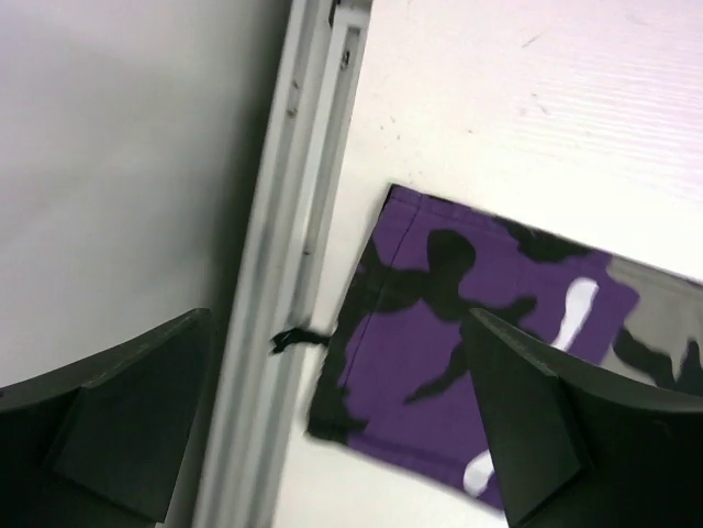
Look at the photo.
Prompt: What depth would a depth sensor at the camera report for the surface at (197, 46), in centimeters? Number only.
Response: 27

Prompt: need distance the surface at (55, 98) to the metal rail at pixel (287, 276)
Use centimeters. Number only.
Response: 16

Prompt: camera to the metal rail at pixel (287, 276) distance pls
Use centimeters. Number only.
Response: 30

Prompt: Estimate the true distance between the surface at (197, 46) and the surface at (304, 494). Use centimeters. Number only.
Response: 31

